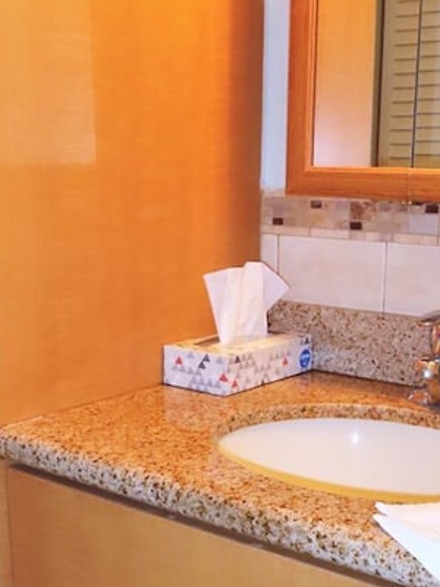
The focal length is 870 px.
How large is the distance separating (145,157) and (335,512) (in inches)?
25.3

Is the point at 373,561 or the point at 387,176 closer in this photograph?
the point at 373,561

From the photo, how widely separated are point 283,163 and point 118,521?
732mm

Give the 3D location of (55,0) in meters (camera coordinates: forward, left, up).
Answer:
(1.13, 0.21, 0.37)

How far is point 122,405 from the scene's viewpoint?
4.03 feet

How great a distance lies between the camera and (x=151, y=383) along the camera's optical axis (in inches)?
52.5

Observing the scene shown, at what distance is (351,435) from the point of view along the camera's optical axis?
1.24 meters

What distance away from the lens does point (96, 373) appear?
1.24 meters

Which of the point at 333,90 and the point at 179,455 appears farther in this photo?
the point at 333,90

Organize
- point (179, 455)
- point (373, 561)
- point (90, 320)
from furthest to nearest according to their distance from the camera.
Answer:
point (90, 320), point (179, 455), point (373, 561)

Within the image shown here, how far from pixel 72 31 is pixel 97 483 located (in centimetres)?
58

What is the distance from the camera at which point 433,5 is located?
1252 millimetres

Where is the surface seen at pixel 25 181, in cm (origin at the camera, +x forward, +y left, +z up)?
(112, 25, 14)

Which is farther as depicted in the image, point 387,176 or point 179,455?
point 387,176

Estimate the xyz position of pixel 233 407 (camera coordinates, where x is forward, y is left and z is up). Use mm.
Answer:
(1227, -20, -162)

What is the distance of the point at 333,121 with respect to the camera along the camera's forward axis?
135 centimetres

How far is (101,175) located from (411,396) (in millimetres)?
546

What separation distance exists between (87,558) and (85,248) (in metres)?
0.42

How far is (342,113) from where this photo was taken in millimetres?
1339

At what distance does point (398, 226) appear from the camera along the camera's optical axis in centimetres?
136

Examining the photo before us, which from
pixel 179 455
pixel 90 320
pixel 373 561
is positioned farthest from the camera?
pixel 90 320

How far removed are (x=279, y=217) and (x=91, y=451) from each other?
0.62 m

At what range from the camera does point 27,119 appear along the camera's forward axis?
1.11 m
